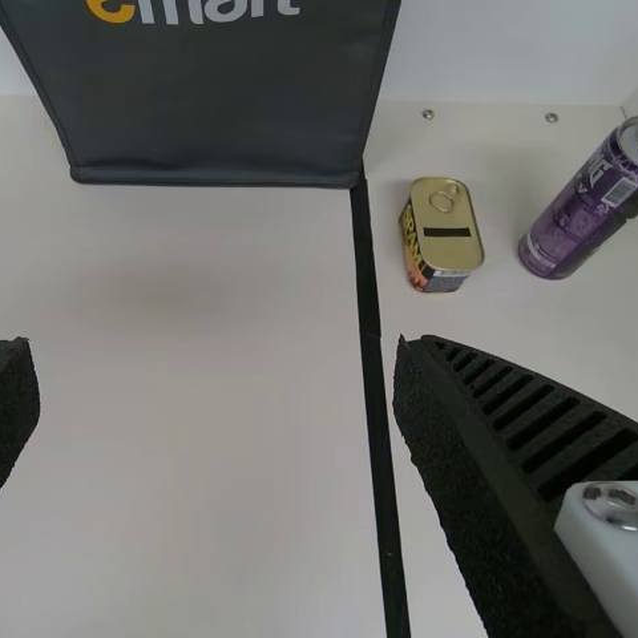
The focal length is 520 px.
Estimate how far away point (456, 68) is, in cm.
55.5
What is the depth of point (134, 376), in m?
0.453
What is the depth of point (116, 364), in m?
0.457
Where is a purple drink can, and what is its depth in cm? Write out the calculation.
Location: (632, 169)
Opposite edges: (579, 171), (624, 222)
Span in the image = √((624 − 579)² + (222 − 171)²) = 68 px
True span ≈ 5.2 cm
Distance from the camera = focal length × true span / span in the image = 520 × 5.2 / 68 = 39.8 cm
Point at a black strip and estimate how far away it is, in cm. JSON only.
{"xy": [363, 239], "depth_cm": 51.5}
